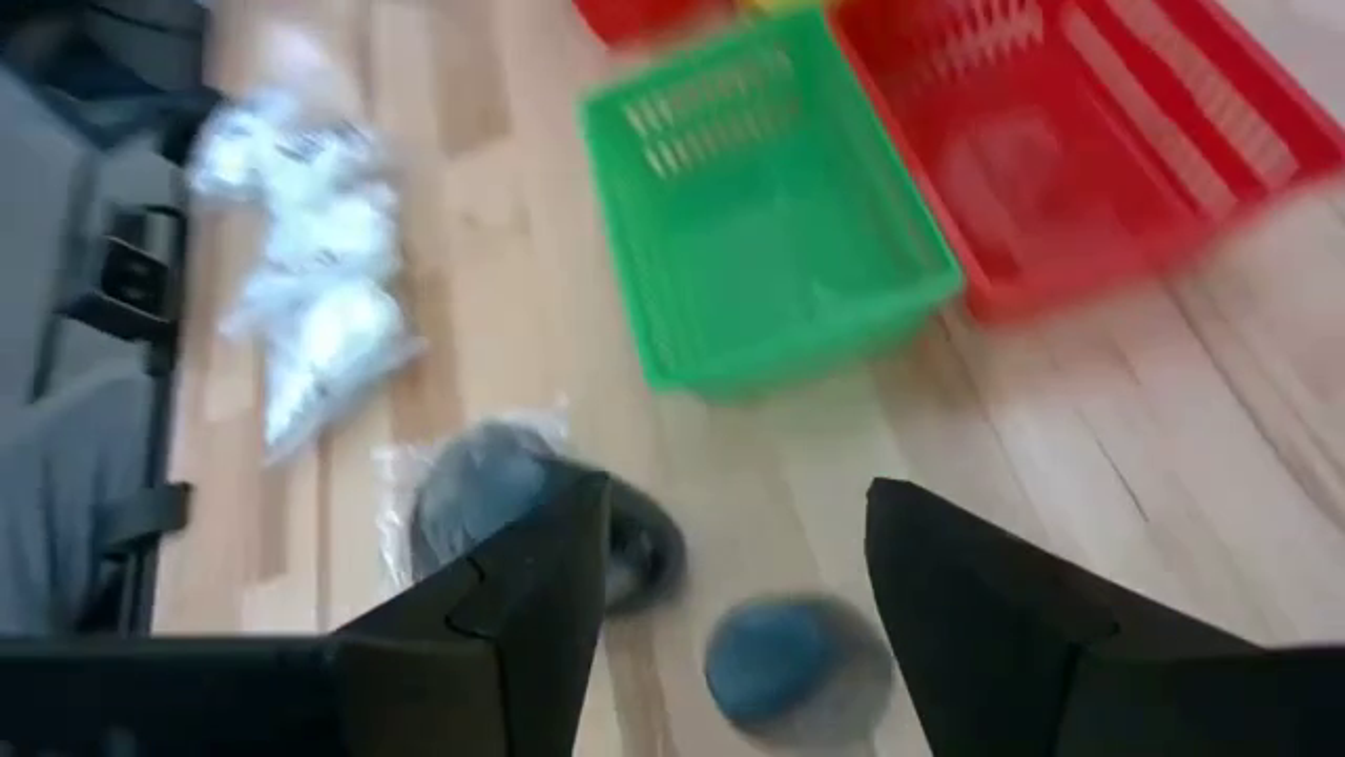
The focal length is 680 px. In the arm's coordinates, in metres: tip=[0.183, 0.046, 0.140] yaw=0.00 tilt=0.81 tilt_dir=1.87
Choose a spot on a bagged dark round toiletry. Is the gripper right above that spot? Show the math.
Bagged dark round toiletry: pixel (772, 665)
Where the gripper would land: (826, 594)
Gap right in the picture ≈ -0.004 m
Gap up in the picture ≈ -0.025 m
Picture right, in the arm's axes = (cos(yaw), sin(yaw)) = (cos(0.00), sin(0.00)) = (1.000, 0.000)
Picture up, in the arm's axes = (-sin(yaw), cos(yaw)) = (0.000, 1.000)
Move = gap right · picture right + gap up · picture up = -0.004 · (1.000, 0.000) + (-0.025) · (0.000, 1.000) = (-0.004, -0.025) m
Target = tip + move = (0.183, 0.046) + (-0.004, -0.025) = (0.179, 0.021) m
Distance to move = √((-0.004)² + (-0.025)²) = 0.025 m
Lined up (within 0.02 m)? 0.025 ≥ 0.02, so no
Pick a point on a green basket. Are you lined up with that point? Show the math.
Green basket: pixel (761, 211)
Where the gripper would land: (826, 594)
Gap right in the picture ≈ -0.016 m
Gap up in the picture ≈ 0.172 m
Picture right, in the arm's axes = (cos(yaw), sin(yaw)) = (cos(0.00), sin(0.00)) = (1.000, 0.000)
Picture up, in the arm's axes = (-sin(yaw), cos(yaw)) = (0.000, 1.000)
Move = gap right · picture right + gap up · picture up = -0.016 · (1.000, 0.000) + 0.172 · (0.000, 1.000) = (-0.016, 0.172) m
Target = tip + move = (0.183, 0.046) + (-0.016, 0.172) = (0.167, 0.218) m
Distance to move = √((-0.016)² + 0.172²) = 0.173 m
Lined up (within 0.02 m)? 0.173 ≥ 0.02, so no
